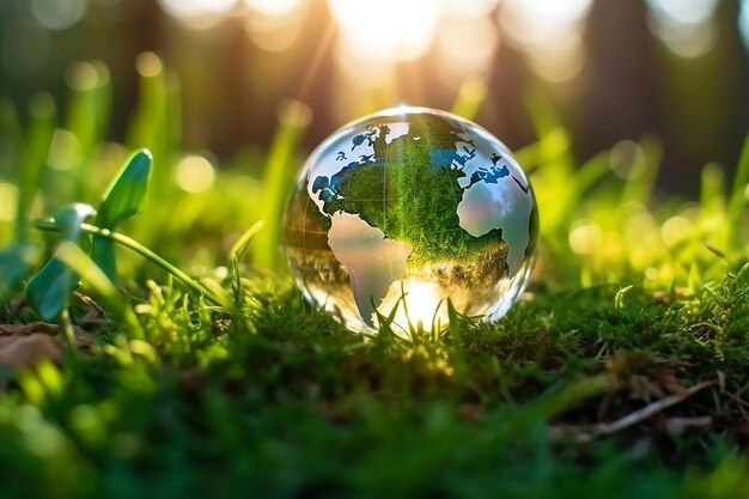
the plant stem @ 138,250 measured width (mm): 2
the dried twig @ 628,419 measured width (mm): 3
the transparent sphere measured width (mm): 78
